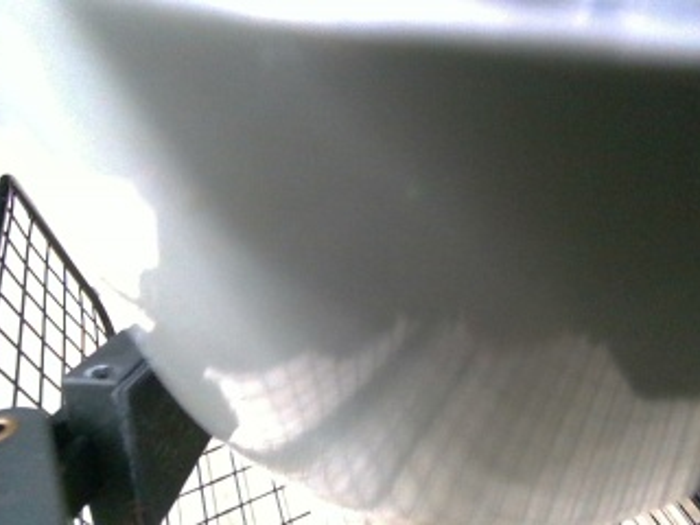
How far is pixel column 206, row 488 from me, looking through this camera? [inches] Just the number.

7.7

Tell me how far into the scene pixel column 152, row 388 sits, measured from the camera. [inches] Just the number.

2.8

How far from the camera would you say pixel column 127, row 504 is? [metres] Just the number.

0.071

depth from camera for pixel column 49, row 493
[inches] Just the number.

2.2

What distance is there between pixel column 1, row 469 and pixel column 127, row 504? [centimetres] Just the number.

1.8

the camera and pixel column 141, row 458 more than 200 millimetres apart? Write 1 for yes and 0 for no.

0

